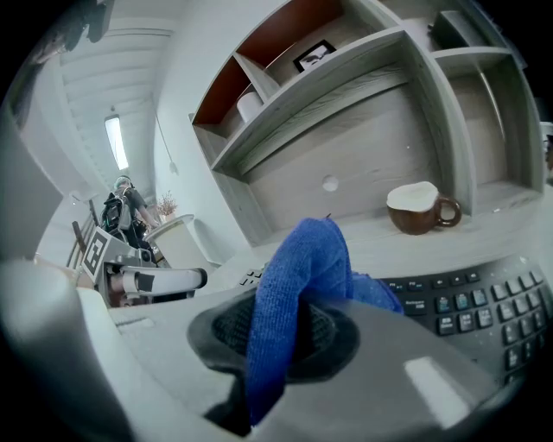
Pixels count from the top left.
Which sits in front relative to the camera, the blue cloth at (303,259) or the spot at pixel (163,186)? the blue cloth at (303,259)
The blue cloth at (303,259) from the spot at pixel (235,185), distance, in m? approximately 0.48 metres
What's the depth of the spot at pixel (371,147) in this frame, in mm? approximately 263 millimetres
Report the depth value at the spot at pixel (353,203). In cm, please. approximately 35 centimetres
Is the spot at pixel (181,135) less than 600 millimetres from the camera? nope
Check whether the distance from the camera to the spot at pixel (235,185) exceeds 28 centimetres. yep
